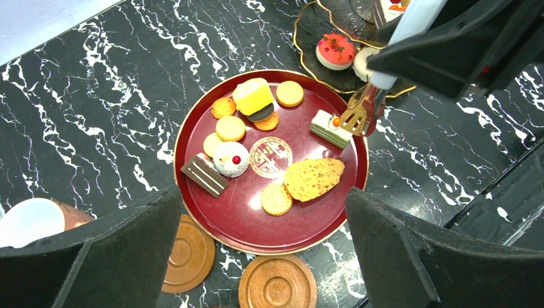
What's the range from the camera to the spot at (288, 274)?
around 15.4 inches
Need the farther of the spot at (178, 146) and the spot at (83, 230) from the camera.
the spot at (178, 146)
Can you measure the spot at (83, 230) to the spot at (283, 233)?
around 13.8 inches
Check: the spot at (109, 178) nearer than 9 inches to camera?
no
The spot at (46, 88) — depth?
around 19.9 inches
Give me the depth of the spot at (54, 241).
around 2.9 inches
